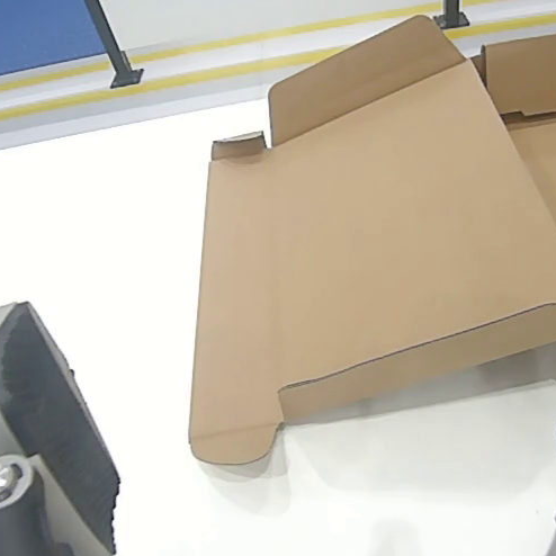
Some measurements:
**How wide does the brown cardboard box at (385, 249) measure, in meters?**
roughly 0.266 meters

